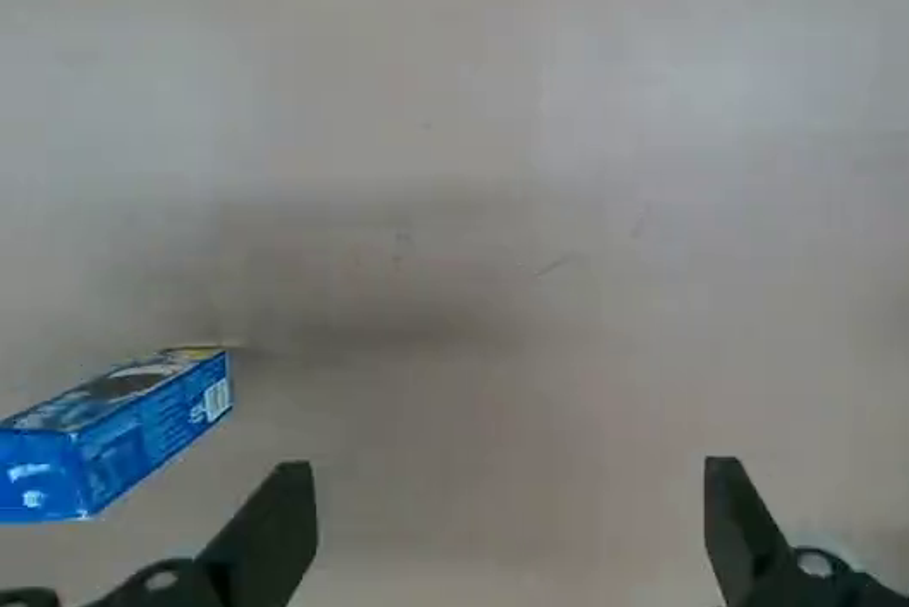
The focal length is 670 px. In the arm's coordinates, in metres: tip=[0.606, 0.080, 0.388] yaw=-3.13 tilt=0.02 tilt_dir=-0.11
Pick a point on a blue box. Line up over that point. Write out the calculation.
Blue box: pixel (90, 442)
Where the gripper would land: (553, 246)
Offset right in the picture ≈ -0.272 m
Offset up in the picture ≈ -0.096 m
Picture right, in the arm's axes = (cos(yaw), sin(yaw)) = (cos(-3.13), sin(-3.13)) = (-1.000, -0.012)
Picture up, in the arm's axes = (-sin(yaw), cos(yaw)) = (0.012, -1.000)
Move = offset right × picture right + offset up × picture up = -0.272 × (-1.000, -0.012) + (-0.096) × (0.012, -1.000) = (0.271, 0.099) m
New position = tip + move = (0.606, 0.080) + (0.271, 0.099) = (0.877, 0.179) m
Distance to move = √(0.271² + 0.099²) = 0.289 m
Already lined up (within 0.02 m)? 0.289 ≥ 0.02, so no
